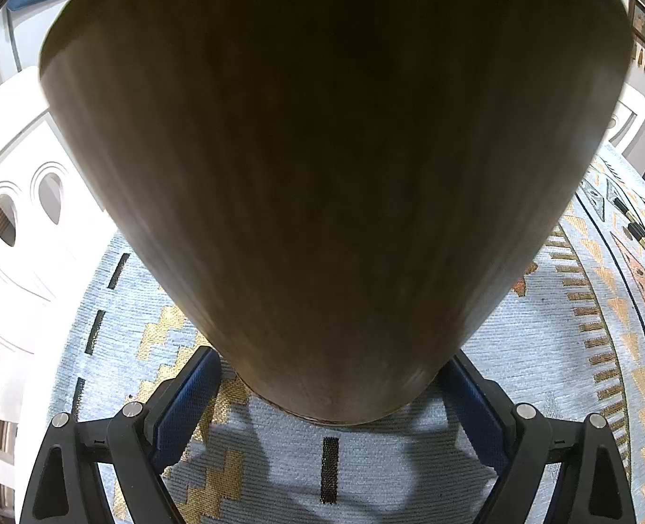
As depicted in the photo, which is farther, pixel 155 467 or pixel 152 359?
pixel 152 359

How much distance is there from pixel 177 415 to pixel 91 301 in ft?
0.335

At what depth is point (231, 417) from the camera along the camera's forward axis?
92 millimetres

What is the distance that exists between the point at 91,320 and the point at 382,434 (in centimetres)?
14.8

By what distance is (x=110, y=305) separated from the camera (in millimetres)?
123

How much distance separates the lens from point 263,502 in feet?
0.233

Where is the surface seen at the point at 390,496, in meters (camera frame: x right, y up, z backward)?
(0.022, -0.077, -0.071)

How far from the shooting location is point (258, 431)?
0.289 ft

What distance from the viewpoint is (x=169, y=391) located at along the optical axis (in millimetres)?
75

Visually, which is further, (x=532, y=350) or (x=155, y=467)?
(x=532, y=350)

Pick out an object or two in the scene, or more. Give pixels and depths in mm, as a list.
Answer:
- cloth (541, 354): 98 mm

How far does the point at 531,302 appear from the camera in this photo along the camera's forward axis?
0.115 metres

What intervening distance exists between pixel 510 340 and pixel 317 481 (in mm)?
96

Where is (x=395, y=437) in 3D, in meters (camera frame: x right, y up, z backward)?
(0.026, -0.062, -0.087)

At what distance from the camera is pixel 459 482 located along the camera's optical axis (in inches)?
2.82

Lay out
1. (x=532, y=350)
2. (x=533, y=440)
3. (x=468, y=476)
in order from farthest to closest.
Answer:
(x=532, y=350), (x=468, y=476), (x=533, y=440)

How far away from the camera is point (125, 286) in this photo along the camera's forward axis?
0.429ft

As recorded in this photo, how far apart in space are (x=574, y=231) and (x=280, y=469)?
0.223 metres
